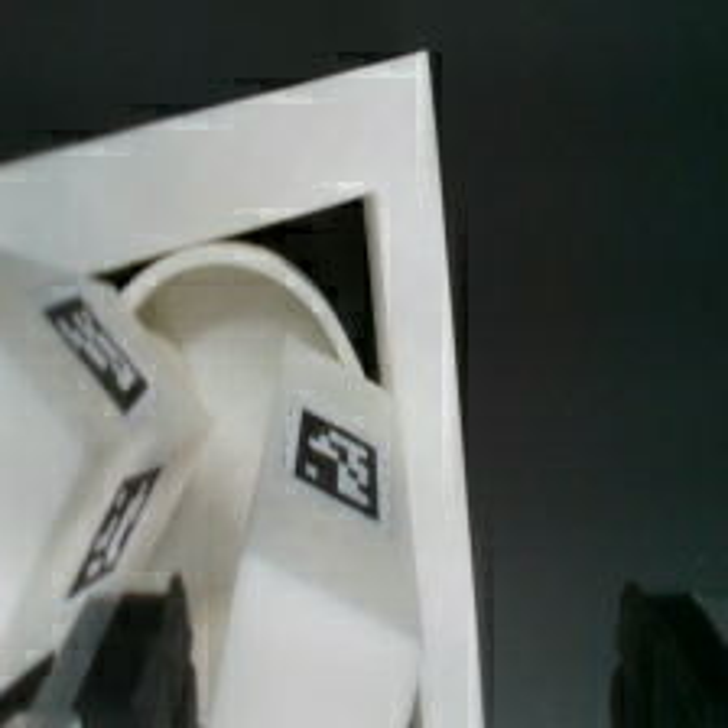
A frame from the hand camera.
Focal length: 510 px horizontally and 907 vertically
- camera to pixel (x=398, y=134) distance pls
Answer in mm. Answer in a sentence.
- Pixel (x=398, y=134) appears at a camera distance of 152 millimeters.
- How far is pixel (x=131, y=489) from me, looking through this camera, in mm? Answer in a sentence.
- In this image, the depth of pixel (x=131, y=489) is roughly 113 millimeters.
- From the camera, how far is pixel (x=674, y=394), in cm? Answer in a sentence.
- In camera coordinates, pixel (x=674, y=394) has a depth of 20.6 centimeters.
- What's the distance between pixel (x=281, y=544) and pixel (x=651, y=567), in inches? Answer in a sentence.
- The straight-line distance between pixel (x=281, y=544) and pixel (x=651, y=567) is 7.0 inches.
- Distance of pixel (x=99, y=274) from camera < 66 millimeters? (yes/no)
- no
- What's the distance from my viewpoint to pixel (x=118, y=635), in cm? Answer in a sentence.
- Pixel (x=118, y=635) has a depth from the camera of 7.2 centimeters.
